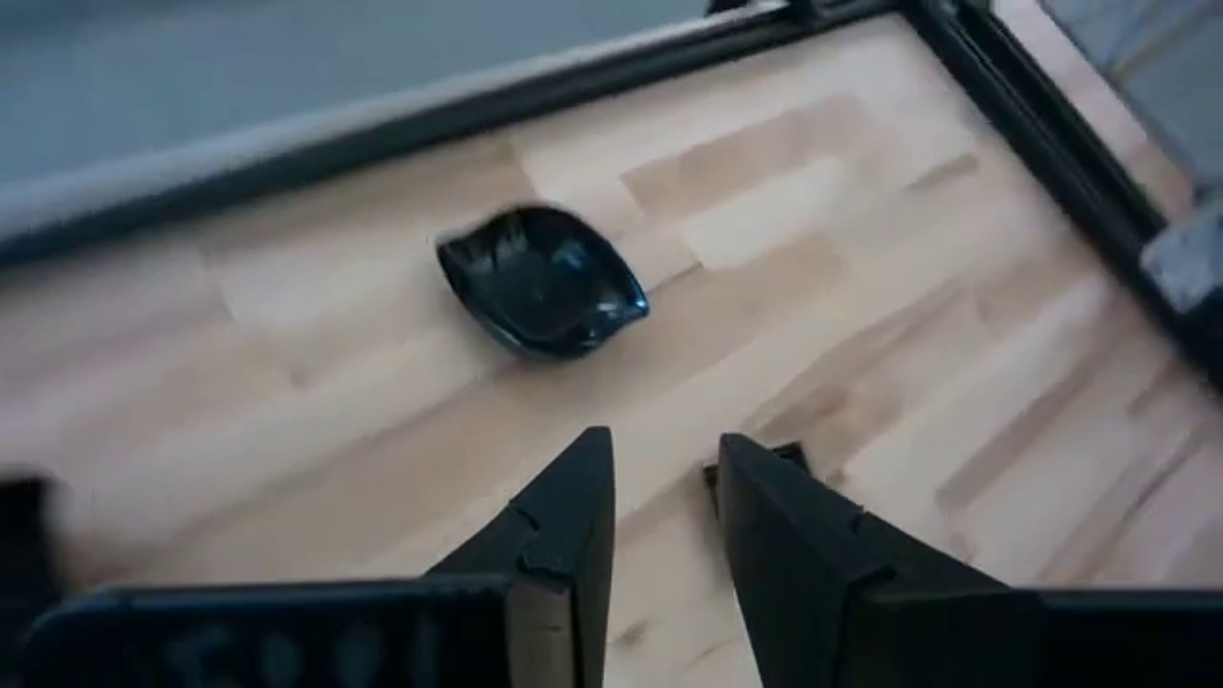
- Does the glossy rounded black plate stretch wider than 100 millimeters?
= Nope.
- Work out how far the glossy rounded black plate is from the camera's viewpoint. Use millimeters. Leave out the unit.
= 326
